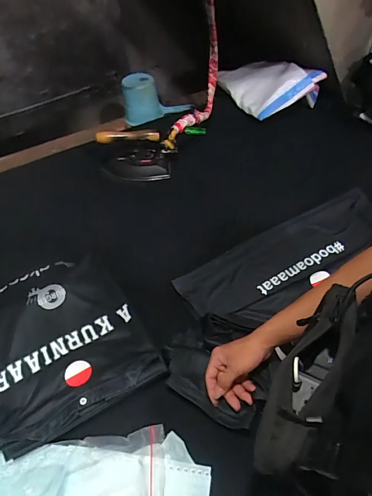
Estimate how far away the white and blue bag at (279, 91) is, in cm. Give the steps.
Edge pixels: (230, 97), (327, 74)
True span ≈ 35.2 cm
Span in pixels = √((327 − 230)² + (97 − 74)²) = 100 px
Focal length ≈ 340 px
Depth = focal length × true span / span in pixels = 340 × 35.2 / 100 = 119.7 cm
